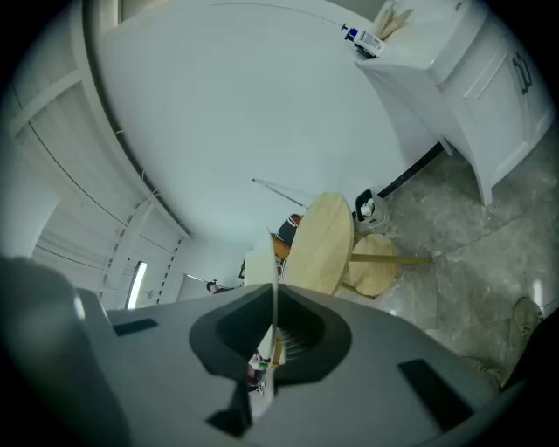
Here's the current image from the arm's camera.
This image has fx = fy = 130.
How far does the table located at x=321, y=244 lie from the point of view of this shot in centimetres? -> It's roughly 51.4 centimetres from the lens.
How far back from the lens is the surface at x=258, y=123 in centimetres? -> The depth is 69.9 centimetres.
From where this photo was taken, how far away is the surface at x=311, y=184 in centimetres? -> I'd estimate 106.4 centimetres.
